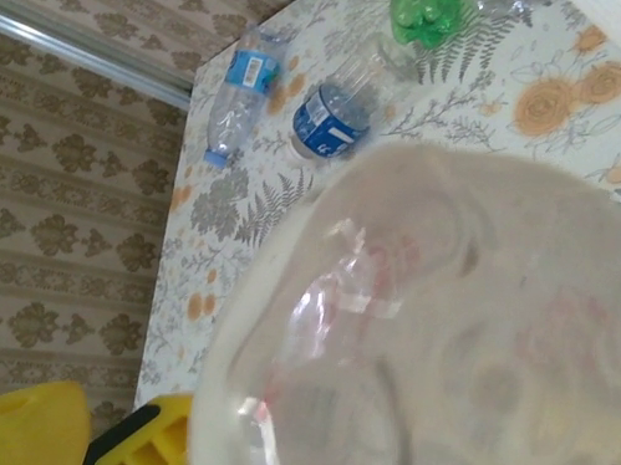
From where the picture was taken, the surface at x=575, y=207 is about thirty-two centimetres away.
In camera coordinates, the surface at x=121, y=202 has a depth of eighty-four centimetres.
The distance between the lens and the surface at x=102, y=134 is eighty-three centimetres.
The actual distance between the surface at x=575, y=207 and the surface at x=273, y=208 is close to thirty-five centimetres.
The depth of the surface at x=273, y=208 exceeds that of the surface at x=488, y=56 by nineteen centimetres.
